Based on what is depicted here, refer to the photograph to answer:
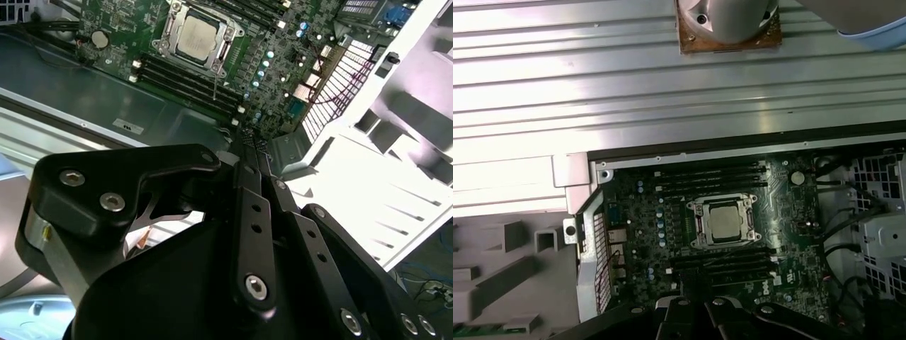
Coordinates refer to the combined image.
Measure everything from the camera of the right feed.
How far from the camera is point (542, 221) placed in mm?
414

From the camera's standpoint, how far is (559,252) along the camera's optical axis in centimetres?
41.4

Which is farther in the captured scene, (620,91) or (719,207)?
(620,91)

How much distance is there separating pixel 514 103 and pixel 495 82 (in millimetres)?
44

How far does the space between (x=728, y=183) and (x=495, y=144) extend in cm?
35.5

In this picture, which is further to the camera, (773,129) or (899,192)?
(773,129)

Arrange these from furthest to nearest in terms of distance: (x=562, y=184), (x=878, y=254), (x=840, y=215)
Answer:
(x=840, y=215), (x=878, y=254), (x=562, y=184)

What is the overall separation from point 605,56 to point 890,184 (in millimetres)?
435

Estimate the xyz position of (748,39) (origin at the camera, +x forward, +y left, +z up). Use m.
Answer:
(0.423, -0.107, 0.202)

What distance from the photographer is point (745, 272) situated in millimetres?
401

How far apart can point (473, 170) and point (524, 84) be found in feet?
0.50

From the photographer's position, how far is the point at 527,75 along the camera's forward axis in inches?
16.83

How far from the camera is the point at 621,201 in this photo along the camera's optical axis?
0.40m

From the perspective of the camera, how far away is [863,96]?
44.3 cm

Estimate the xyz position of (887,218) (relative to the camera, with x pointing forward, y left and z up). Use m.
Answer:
(0.329, -0.248, -0.054)

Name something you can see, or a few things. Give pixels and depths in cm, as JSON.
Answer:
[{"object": "cpu", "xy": [726, 221], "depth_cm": 39.7}]

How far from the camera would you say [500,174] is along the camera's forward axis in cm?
42.1

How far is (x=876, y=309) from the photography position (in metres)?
0.35
